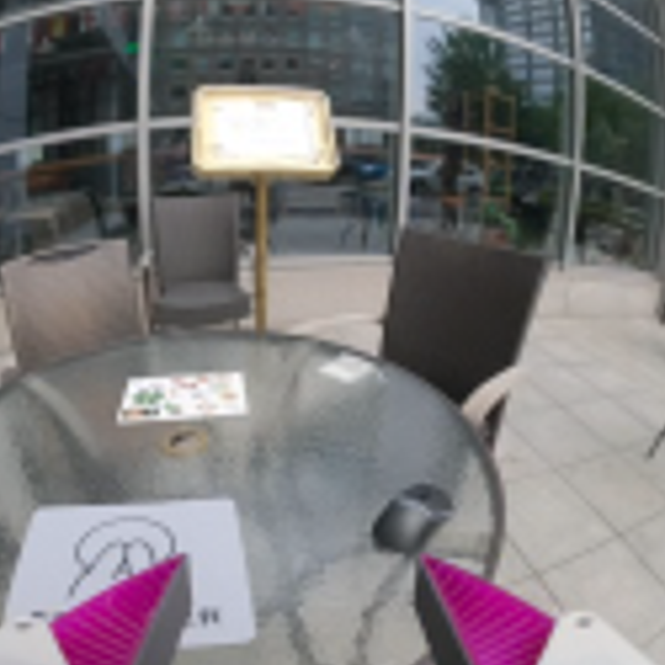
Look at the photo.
[request] The point at column 582, row 178 is it farther from camera than the white printed sheet near column 183, row 396? Reply YES or NO.
[reply] YES.
